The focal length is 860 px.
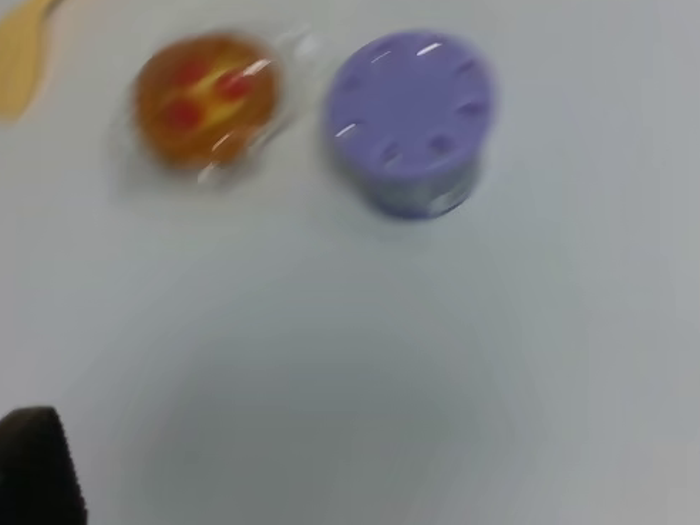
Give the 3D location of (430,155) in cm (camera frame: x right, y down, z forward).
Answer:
(3.4, -4.5, 36.7)

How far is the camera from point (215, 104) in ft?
1.384

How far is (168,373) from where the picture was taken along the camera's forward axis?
39.5cm

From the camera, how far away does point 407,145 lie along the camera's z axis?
0.369 meters

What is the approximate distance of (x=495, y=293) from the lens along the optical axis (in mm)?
392

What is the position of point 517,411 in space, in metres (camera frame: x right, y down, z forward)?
(0.071, 0.063, 0.367)

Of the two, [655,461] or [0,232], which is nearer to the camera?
[655,461]

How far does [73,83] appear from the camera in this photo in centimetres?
47.8

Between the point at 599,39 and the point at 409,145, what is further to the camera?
the point at 599,39

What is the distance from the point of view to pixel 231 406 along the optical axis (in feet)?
1.262

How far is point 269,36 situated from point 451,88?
14.0cm

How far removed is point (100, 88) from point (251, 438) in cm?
21.5

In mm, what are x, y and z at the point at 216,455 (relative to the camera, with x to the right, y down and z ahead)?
(-56, 82, 376)

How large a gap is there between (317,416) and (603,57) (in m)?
0.235

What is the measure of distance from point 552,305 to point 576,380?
0.036 metres

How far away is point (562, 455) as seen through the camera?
0.356 m

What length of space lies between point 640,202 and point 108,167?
0.869 ft

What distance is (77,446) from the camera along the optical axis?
0.386 meters

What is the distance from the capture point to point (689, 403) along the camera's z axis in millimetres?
359

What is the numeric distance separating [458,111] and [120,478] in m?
0.213

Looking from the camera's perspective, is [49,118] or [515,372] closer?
[515,372]
